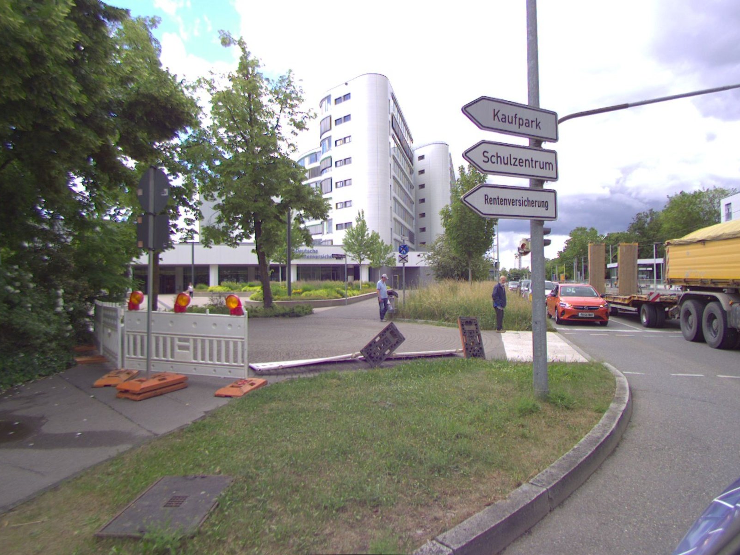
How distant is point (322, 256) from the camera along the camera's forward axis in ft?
196

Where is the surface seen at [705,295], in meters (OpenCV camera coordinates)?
(9.12, 0.48, 12.71)

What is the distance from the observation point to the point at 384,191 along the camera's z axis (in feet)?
228

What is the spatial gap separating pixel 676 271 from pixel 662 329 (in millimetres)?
2078

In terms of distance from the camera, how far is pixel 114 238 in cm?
1929

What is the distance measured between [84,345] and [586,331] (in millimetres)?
13315

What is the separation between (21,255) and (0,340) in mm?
2411

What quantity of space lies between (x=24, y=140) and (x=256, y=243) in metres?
13.3

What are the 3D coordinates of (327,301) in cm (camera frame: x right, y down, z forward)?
(-243, 131, 2627)

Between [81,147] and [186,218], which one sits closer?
[81,147]

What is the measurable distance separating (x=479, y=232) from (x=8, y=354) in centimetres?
1964

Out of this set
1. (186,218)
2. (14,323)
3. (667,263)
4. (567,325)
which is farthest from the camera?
(186,218)

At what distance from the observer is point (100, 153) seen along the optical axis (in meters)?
9.11

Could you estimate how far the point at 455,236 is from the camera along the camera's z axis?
24434mm

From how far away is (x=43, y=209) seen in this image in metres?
11.0

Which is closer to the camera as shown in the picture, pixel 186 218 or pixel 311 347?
pixel 311 347

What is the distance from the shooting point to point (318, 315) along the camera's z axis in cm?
1953

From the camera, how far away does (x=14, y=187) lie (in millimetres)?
9622

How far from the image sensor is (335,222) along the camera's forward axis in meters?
73.5

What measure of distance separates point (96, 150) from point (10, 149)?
1.39 metres

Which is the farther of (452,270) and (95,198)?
(452,270)

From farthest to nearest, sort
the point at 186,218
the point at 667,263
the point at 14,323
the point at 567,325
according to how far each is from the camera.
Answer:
1. the point at 186,218
2. the point at 567,325
3. the point at 667,263
4. the point at 14,323

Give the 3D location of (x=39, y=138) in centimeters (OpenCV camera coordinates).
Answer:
(-505, -204, 688)
